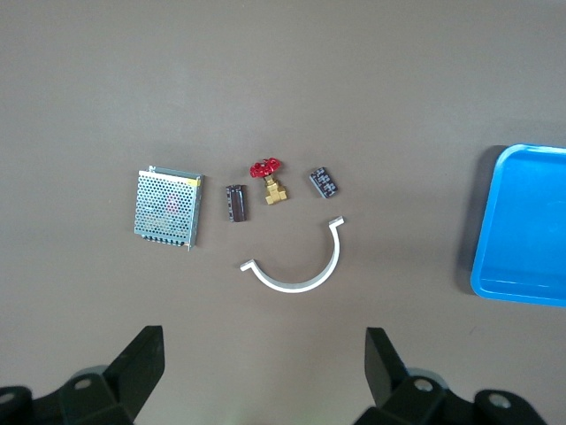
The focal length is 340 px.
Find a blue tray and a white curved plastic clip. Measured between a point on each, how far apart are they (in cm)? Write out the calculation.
Blue tray: at (519, 265), depth ≈ 60.4 cm
White curved plastic clip: at (292, 288), depth ≈ 61.7 cm
Gap in the image plane ≈ 40.6 cm
Depth gap = 61.7 - 60.4 = 1.3 cm
Distance = √(gap in the image plane² + depth gap²) = √(40.6² + 1.3²) = 40.6 cm
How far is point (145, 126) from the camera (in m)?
0.590
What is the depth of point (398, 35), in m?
0.545
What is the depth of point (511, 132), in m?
0.565
